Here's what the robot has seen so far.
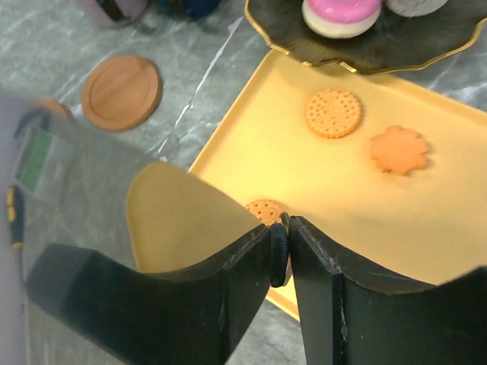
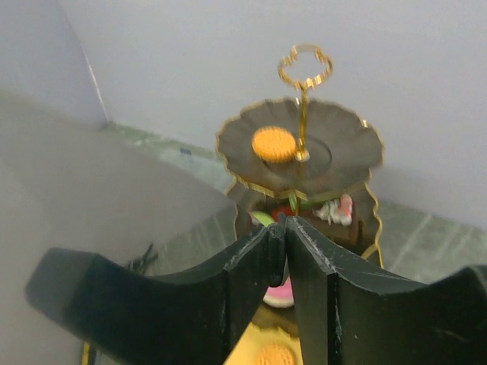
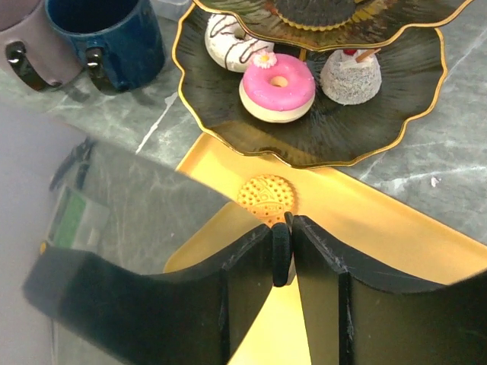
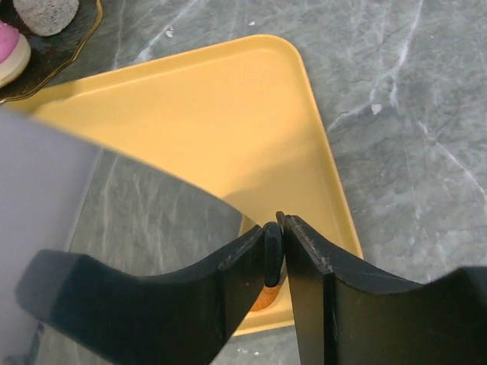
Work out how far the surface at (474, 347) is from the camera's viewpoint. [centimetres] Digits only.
3.6
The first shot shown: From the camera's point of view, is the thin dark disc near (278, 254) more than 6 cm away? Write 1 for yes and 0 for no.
1
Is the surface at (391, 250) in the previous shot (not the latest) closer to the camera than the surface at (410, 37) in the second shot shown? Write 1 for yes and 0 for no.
1
